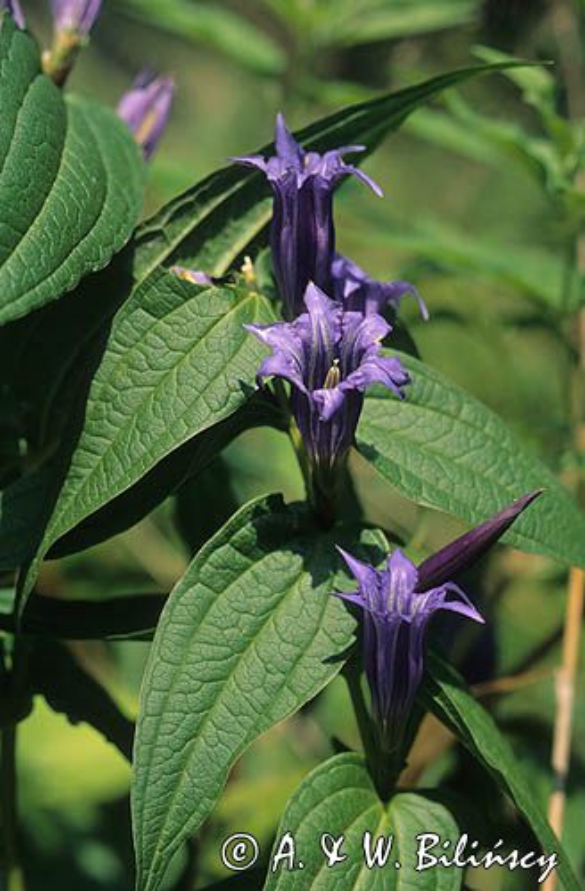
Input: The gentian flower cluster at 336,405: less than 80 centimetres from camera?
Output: yes
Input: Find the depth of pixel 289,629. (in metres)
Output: 0.361 metres
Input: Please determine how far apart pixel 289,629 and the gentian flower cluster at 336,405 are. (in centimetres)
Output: 4.3 centimetres
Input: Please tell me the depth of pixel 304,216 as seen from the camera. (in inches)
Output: 14.9 inches
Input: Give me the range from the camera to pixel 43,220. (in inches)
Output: 14.0 inches
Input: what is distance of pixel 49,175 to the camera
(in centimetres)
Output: 36.6 centimetres
